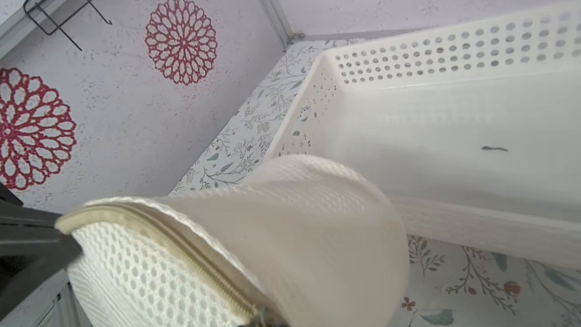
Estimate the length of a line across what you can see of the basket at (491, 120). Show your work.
Actual span ≈ 26.1 cm
Edge pixels: (446, 27), (468, 245)
Span in pixels = √((468 - 446)² + (245 - 27)²) = 219 px
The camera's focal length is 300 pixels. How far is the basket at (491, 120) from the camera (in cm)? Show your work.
Distance = focal length · actual span / span in pixels = 300 · 26.1 / 219 = 35.8 cm
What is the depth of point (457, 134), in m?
0.38
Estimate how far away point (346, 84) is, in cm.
52.1
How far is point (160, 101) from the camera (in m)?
0.68
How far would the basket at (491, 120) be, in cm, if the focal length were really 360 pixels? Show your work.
Distance = focal length · actual span / span in pixels = 360 · 26.1 / 219 = 42.9 cm
